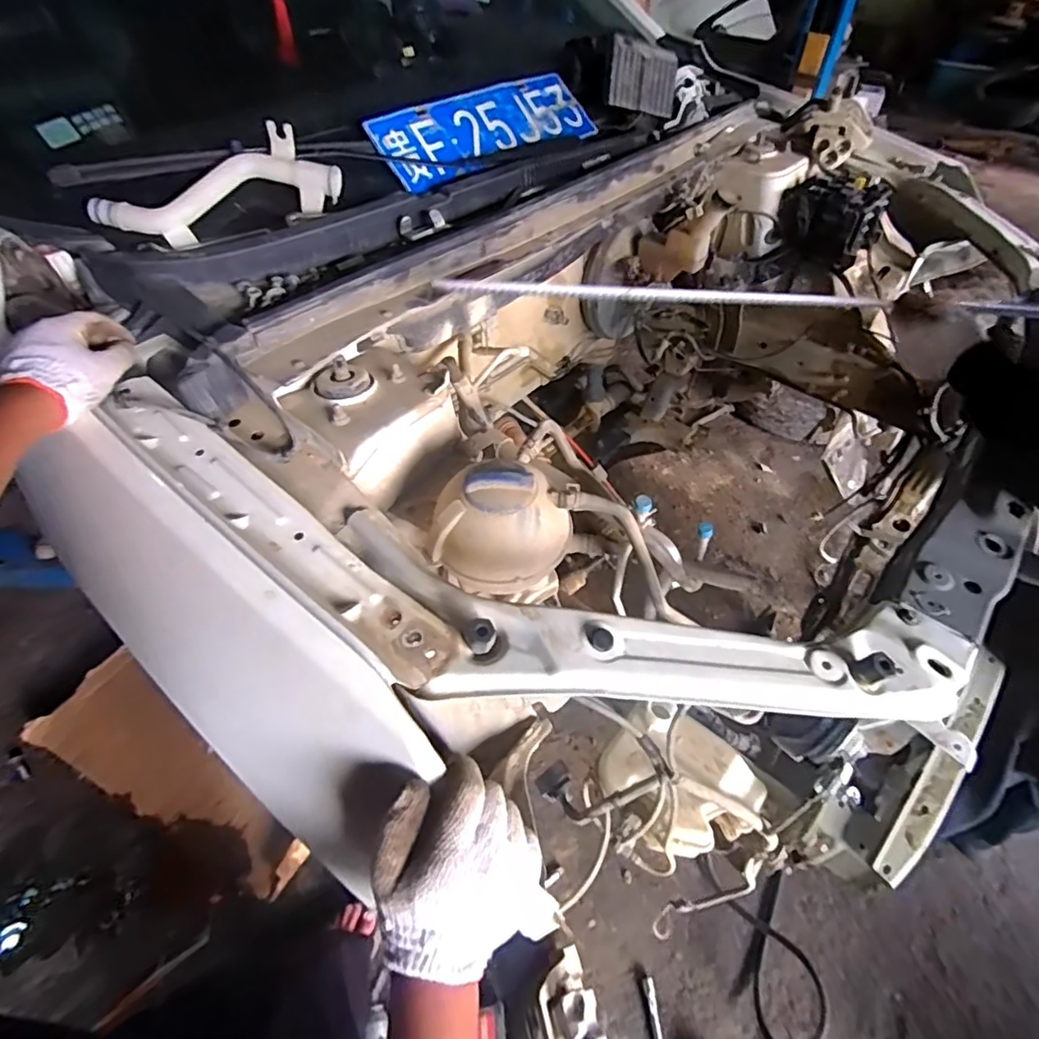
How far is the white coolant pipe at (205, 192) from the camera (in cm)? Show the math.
Opposite edges: (90, 220), (293, 132)
True size ≈ 28.2 cm
Size in pixels = √((293 − 90)² + (220 − 132)²) = 221 px
Focal length ≈ 570 px
Depth = focal length × true size ÷ size in pixels = 570 × 28.2 ÷ 221 = 72.7 cm
